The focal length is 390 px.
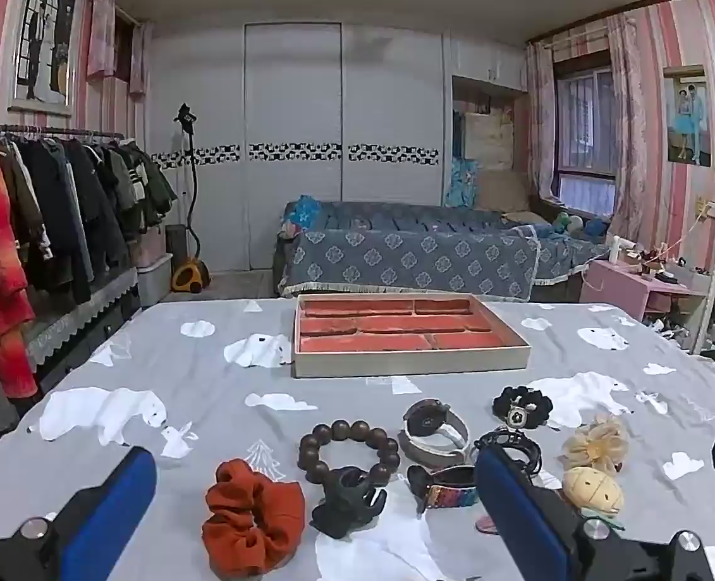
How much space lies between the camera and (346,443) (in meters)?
0.369

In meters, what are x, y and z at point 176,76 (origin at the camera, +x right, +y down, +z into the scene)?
(-1.715, -2.206, 3.160)

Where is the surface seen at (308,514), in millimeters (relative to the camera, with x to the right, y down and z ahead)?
(-36, 179, 274)

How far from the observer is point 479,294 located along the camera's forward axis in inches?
79.01

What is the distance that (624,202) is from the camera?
2.329 metres

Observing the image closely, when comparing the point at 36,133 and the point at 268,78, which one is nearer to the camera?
the point at 36,133

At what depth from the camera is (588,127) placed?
3.039 metres

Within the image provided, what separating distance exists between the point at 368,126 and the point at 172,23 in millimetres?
2326

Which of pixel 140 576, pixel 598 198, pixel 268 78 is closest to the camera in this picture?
pixel 140 576

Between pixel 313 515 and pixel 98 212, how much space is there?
1.953 metres

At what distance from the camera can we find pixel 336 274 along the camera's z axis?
1862 millimetres

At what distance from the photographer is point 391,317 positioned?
2.313ft

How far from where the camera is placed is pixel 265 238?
12.447 feet

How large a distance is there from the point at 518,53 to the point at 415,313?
423.5 cm

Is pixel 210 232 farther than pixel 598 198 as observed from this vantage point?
Yes

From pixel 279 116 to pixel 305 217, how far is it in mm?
1275

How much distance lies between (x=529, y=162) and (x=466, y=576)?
4240 mm

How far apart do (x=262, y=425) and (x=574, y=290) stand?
7.335 ft

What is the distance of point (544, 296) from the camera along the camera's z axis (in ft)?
6.826

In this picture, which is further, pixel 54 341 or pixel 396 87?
pixel 396 87

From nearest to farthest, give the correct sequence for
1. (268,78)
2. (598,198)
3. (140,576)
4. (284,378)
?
1. (140,576)
2. (284,378)
3. (598,198)
4. (268,78)

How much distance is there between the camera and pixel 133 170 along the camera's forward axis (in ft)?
6.870

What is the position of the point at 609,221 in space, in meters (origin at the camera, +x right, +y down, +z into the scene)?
(2.064, -0.611, 2.671)
